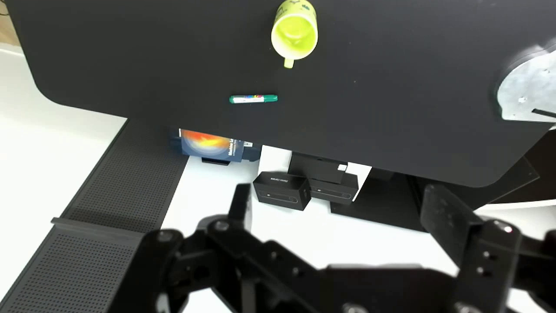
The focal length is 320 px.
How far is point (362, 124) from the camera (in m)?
0.832
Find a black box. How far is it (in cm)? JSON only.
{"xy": [282, 190], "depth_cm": 116.5}
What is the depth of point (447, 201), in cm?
13.8
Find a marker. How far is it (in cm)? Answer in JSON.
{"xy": [252, 98], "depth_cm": 78.3}
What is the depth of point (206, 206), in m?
1.211
